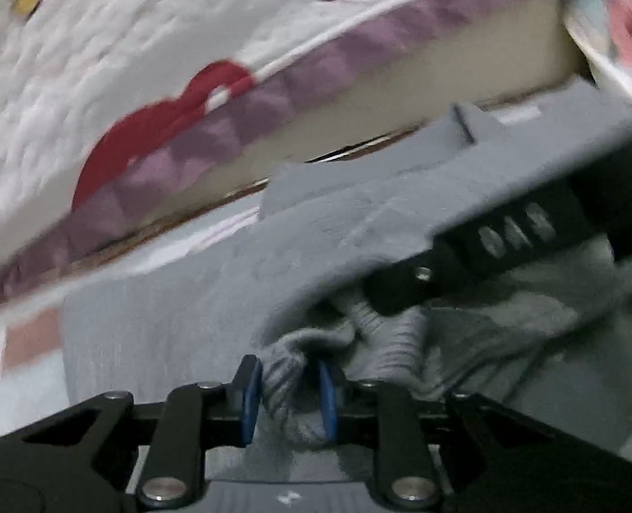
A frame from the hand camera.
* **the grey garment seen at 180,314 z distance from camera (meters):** 0.21
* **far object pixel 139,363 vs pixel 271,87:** pixel 271,87
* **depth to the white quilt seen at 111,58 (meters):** 0.29
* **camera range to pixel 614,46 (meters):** 0.49
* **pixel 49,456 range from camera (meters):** 0.06
